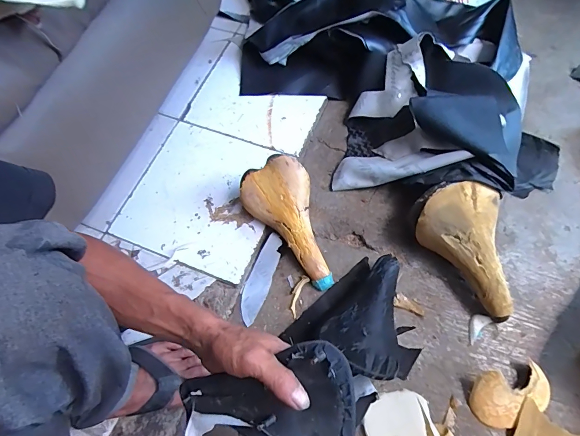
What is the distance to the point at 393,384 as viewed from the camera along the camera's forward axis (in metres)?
0.567

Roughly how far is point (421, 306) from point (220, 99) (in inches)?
24.10

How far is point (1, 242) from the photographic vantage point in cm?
22.8

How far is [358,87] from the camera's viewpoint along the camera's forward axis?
0.793m

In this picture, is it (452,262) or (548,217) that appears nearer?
(452,262)

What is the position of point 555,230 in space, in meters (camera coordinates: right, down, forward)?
(0.495, 0.023, 0.658)

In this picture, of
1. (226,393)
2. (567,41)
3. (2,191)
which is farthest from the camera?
(567,41)

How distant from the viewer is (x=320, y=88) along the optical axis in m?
0.818

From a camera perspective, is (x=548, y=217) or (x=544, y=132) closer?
(x=548, y=217)

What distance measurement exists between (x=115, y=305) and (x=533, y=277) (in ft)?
2.184

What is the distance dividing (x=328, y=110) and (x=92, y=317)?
676mm

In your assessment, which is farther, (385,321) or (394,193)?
(394,193)

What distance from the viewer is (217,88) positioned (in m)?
0.833

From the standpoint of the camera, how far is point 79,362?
273 millimetres

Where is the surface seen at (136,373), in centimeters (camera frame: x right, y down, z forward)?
(-23.3, 23.7, 53.6)

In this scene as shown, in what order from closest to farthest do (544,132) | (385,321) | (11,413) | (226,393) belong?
(11,413) < (226,393) < (385,321) < (544,132)

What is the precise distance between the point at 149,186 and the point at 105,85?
20.4cm

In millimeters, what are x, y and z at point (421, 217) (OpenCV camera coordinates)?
(221, -1, 595)

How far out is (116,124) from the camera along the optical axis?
67.3 cm

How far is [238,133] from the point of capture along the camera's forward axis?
0.794 m

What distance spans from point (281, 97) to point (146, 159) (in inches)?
13.13

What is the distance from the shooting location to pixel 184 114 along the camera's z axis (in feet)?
2.654

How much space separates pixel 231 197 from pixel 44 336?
0.505 metres
